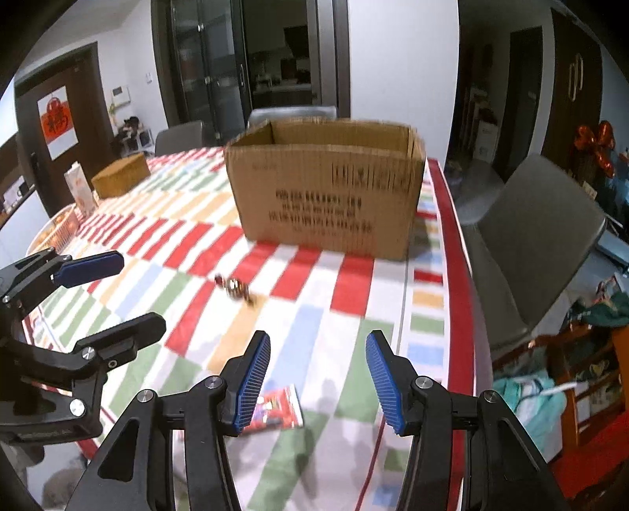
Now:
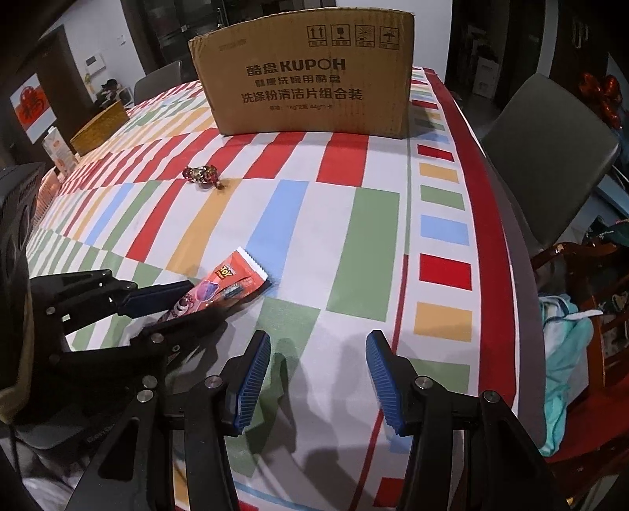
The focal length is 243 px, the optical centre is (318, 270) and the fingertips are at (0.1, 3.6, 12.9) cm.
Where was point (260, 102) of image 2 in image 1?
[285, 222]
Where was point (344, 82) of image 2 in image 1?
[358, 217]
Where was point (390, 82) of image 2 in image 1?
[397, 221]
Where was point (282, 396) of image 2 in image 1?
[297, 478]
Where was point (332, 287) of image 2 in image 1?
[339, 399]
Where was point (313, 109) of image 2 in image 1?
[330, 236]
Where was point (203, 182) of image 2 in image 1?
[234, 293]
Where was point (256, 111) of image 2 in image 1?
[279, 226]
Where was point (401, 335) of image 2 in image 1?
[386, 434]
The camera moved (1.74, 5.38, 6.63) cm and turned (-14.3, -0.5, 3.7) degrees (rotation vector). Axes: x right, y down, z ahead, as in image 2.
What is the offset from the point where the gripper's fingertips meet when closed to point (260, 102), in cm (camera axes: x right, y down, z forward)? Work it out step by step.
Match in image 1: (285, 222)
Lens distortion: too large to triangulate
Depth ~ 22.0 cm
Right of the camera ~ -6.4 cm
Down from the camera ~ -19.0 cm
Offset = (right, down, depth) - fingertips = (-6.4, -19.0, 22.0) - (0.1, 3.6, 12.9) = (-6.5, -22.6, 9.1) cm
Between the fingers? no
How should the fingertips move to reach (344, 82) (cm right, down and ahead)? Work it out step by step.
Match in image 1: (358, 217)
Lens distortion: too large to triangulate
Depth ~ 18.4 cm
Right of the camera ~ 2.6 cm
Down from the camera ~ -18.4 cm
Offset = (right, down, depth) - fingertips = (2.6, -18.4, 18.4) - (0.1, 3.6, 12.9) = (2.5, -22.0, 5.5) cm
Between the fingers? no
